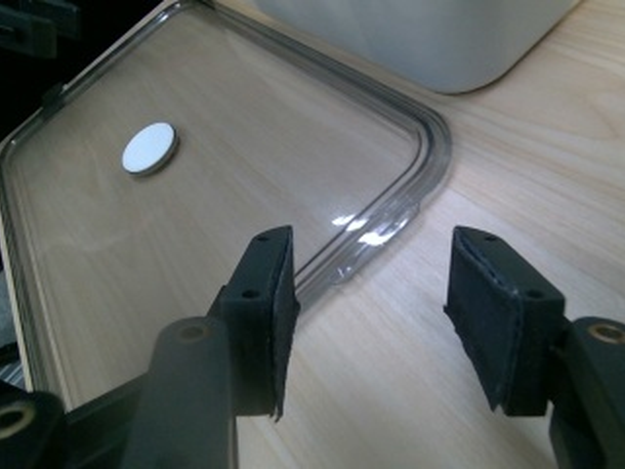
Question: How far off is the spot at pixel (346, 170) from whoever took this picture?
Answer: 18.1 centimetres

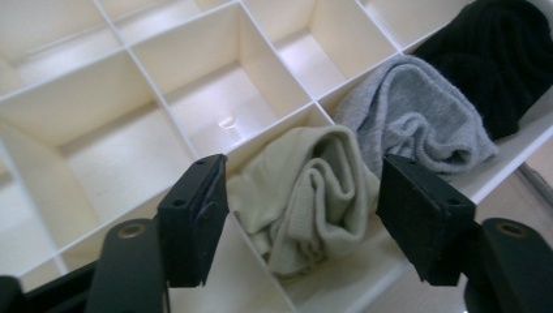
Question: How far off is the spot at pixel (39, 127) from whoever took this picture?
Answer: 12.9 centimetres

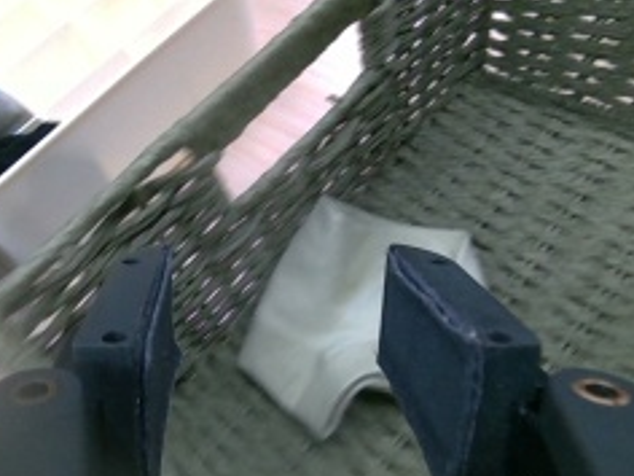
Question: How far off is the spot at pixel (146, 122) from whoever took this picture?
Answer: 28.6 centimetres

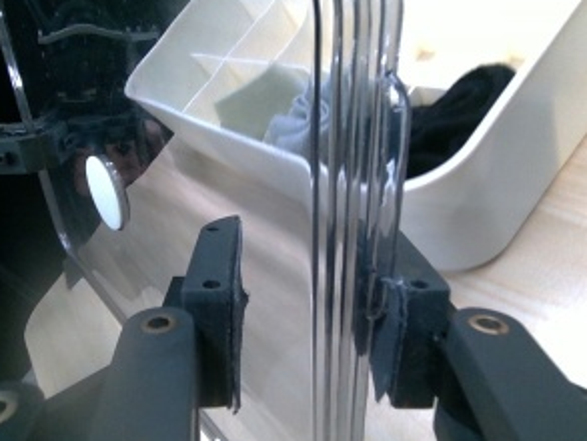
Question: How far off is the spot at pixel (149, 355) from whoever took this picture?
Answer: 6.1 centimetres

